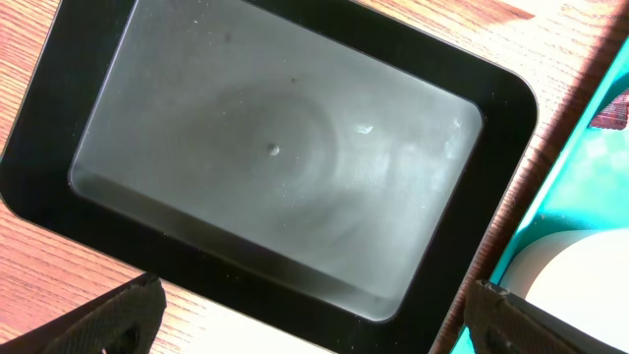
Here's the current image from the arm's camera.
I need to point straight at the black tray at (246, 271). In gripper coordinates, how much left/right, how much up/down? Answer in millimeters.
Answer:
48 millimetres left; 86 millimetres down
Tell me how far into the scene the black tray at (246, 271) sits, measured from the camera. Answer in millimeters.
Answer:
225 millimetres
